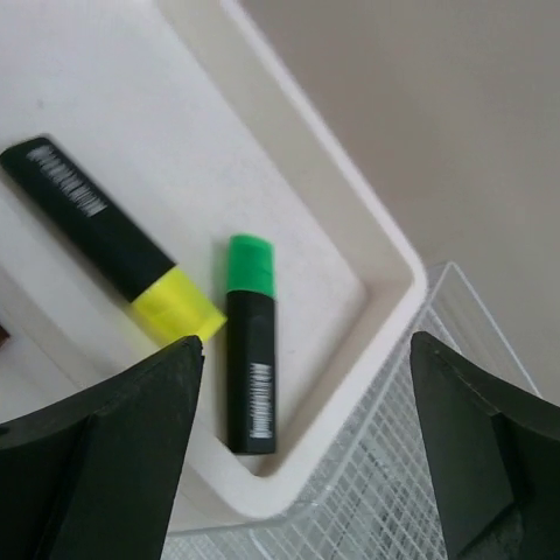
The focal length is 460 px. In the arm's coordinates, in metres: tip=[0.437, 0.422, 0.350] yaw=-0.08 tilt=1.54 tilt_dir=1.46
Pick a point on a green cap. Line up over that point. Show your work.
Green cap: at (251, 253)
Where the gripper would land: (186, 408)
Error right in the picture ≈ 0.011 m
Error up in the picture ≈ 0.079 m
Picture right, in the arm's axes = (cos(yaw), sin(yaw)) = (cos(-0.08), sin(-0.08)) = (0.997, -0.080)
Picture up, in the arm's axes = (-sin(yaw), cos(yaw)) = (0.080, 0.997)
Move = error right × picture right + error up × picture up = 0.011 × (0.997, -0.080) + 0.079 × (0.080, 0.997) = (0.017, 0.078) m
Goal = tip + move = (0.437, 0.422) + (0.017, 0.078) = (0.454, 0.500) m
Length of the move = √(0.017² + 0.078²) = 0.080 m
Lined up to begin with (within 0.02 m)? 0.080 ≥ 0.02, so no
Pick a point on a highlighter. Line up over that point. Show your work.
Highlighter: at (170, 308)
Where the gripper would land: (186, 408)
Error right in the picture ≈ -0.023 m
Error up in the picture ≈ 0.031 m
Picture right, in the arm's axes = (cos(yaw), sin(yaw)) = (cos(-0.08), sin(-0.08)) = (0.997, -0.080)
Picture up, in the arm's axes = (-sin(yaw), cos(yaw)) = (0.080, 0.997)
Move = error right × picture right + error up × picture up = -0.023 × (0.997, -0.080) + 0.031 × (0.080, 0.997) = (-0.020, 0.033) m
Goal = tip + move = (0.437, 0.422) + (-0.020, 0.033) = (0.417, 0.455) m
Length of the move = √((-0.020)² + 0.033²) = 0.039 m
Lined up to begin with (within 0.02 m)? 0.039 ≥ 0.02, so no
